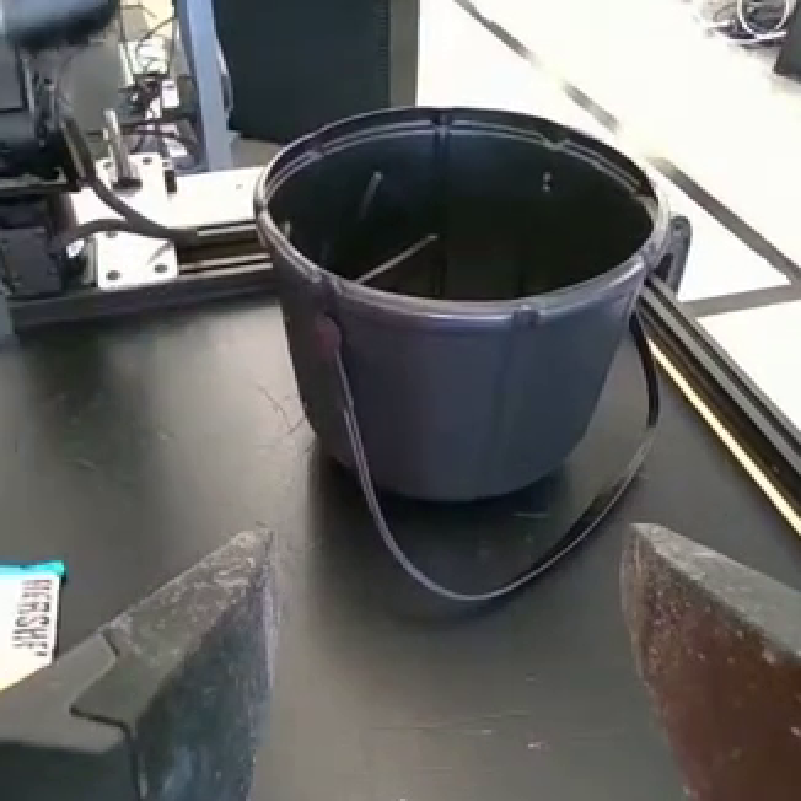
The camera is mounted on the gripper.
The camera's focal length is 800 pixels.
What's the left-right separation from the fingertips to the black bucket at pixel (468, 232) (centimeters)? Right by 4.2 cm.
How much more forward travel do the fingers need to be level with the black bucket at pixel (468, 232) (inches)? About 13.5 in.
